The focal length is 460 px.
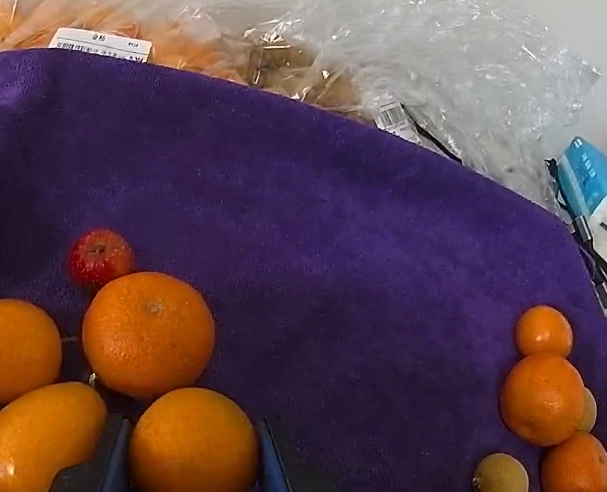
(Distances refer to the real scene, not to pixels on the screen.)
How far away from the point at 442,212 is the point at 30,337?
22.2 cm

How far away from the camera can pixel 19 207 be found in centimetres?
14.5

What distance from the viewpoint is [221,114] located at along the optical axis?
0.690 feet

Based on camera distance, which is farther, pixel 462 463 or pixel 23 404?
pixel 462 463

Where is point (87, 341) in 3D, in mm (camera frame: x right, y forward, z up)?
(-60, 116, -26)

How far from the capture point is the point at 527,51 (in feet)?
0.944

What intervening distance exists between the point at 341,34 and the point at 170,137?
0.476ft

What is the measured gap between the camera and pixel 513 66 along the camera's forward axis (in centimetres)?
30.3

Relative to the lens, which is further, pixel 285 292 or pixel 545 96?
pixel 545 96

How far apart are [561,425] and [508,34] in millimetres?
254

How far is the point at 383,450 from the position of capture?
0.155m

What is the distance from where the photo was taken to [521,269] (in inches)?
10.73

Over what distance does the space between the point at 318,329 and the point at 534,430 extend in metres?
0.110

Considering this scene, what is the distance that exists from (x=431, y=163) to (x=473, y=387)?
0.121 m

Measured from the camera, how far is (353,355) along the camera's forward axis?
17.7 cm

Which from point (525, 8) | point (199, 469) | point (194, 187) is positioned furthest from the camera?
point (525, 8)

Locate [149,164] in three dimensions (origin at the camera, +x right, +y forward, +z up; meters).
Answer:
(-0.067, 0.196, 0.038)

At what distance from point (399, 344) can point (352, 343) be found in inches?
0.97

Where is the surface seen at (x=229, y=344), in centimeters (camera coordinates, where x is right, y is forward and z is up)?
(-2.6, 15.6, -3.4)

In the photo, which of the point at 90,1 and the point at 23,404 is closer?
the point at 23,404

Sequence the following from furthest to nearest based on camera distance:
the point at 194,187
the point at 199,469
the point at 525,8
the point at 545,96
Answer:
the point at 525,8
the point at 545,96
the point at 194,187
the point at 199,469

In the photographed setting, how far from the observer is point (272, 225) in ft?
0.674

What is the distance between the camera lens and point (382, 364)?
18.0 cm
